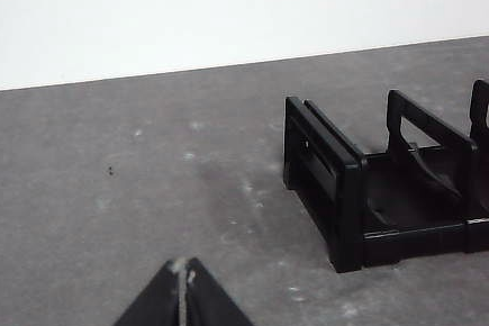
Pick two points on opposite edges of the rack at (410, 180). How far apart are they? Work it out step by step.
True size ≈ 12.1 cm
Edge pixels: (403, 94), (418, 256)
Size in pixels = √((418 - 403)² + (256 - 94)²) = 163 px
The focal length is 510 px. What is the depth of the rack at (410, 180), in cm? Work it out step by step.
Distance from the camera = focal length · true size / size in pixels = 510 · 12.1 / 163 = 37.9 cm
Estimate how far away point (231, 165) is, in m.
0.47
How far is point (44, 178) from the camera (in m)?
0.47
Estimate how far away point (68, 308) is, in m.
0.32
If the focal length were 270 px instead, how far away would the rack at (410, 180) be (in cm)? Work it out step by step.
Distance from the camera = focal length · true size / size in pixels = 270 · 12.1 / 163 = 20.0 cm
